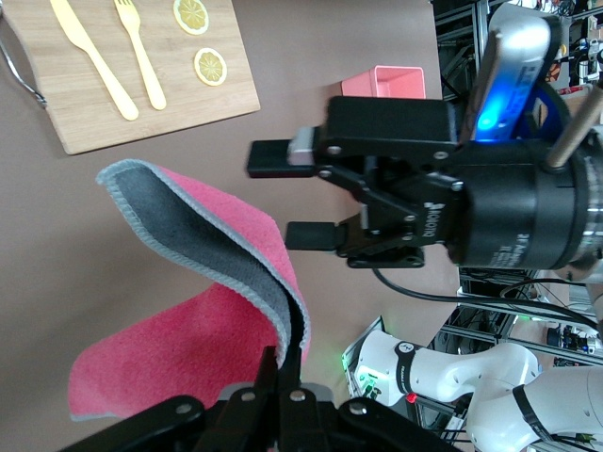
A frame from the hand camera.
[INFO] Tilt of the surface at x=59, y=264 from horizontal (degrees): 0
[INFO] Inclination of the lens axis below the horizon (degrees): 43
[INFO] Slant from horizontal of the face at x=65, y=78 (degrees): 4
